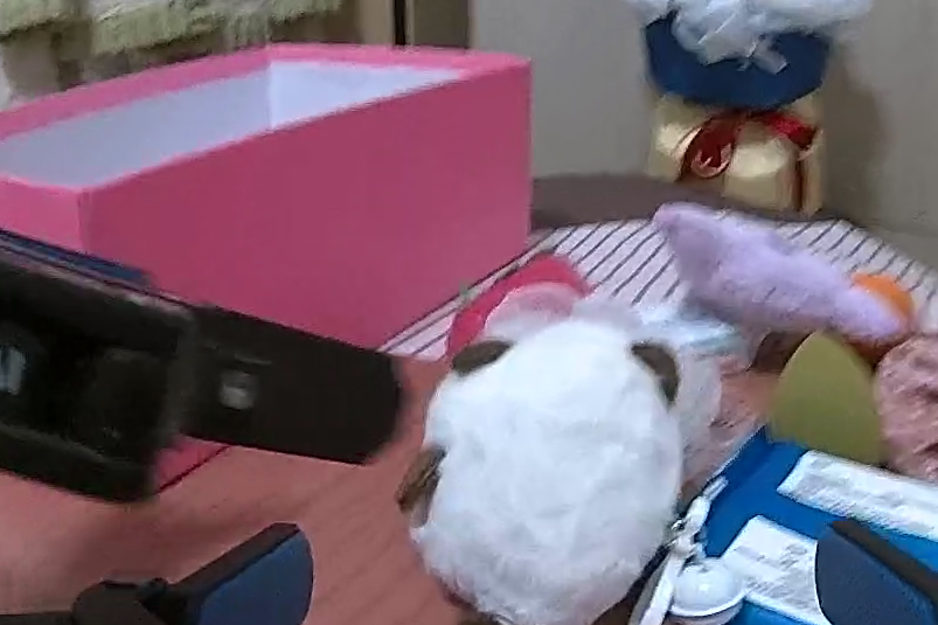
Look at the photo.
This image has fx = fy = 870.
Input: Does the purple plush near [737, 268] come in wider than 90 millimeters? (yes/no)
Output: No
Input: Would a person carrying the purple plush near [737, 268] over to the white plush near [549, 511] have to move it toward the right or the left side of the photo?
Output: left
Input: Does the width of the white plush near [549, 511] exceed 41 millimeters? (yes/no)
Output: Yes
